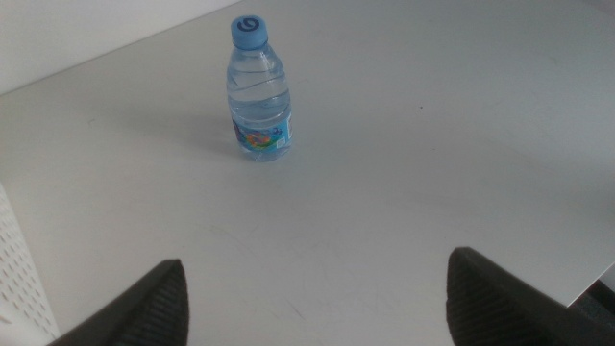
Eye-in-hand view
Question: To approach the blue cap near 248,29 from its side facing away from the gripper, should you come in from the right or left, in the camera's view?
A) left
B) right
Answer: A

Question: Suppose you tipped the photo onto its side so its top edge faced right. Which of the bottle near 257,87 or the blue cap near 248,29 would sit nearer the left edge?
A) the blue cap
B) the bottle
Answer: B

